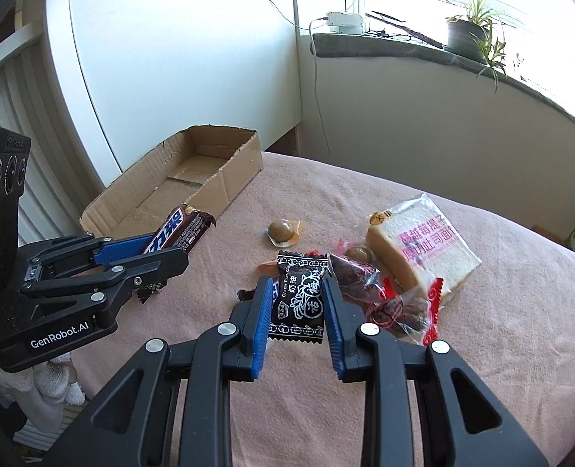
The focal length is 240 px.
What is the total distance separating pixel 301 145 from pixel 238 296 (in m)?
0.74

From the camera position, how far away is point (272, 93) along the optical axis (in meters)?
0.58

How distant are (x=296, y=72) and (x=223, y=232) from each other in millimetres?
633

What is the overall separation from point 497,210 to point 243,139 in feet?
2.65

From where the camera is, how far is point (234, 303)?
8.64 inches

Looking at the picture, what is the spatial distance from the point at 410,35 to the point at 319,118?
621 mm

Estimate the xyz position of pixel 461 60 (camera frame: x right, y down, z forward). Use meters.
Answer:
(0.446, -0.441, 0.359)

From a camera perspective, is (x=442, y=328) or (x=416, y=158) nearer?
(x=442, y=328)

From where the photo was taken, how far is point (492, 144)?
45.5 cm

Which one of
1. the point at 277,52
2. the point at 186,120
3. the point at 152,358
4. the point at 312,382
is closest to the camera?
the point at 152,358

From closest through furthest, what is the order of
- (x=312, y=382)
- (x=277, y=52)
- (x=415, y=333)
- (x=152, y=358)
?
(x=152, y=358)
(x=415, y=333)
(x=312, y=382)
(x=277, y=52)

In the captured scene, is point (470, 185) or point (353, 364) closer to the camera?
point (353, 364)

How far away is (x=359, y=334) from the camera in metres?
0.08

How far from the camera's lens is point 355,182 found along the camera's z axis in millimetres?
323

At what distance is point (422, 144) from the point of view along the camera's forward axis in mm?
586

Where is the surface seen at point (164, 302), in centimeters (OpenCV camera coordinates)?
(-13.1, 7.5, 22.3)

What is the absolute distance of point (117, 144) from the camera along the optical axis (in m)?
0.29

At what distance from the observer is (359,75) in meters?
0.55

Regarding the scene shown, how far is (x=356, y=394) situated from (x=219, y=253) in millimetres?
203

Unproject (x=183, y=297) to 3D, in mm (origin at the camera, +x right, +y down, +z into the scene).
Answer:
(-110, 67, 227)

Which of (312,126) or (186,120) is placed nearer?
(186,120)

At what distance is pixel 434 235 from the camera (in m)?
0.20

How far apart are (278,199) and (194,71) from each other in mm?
313
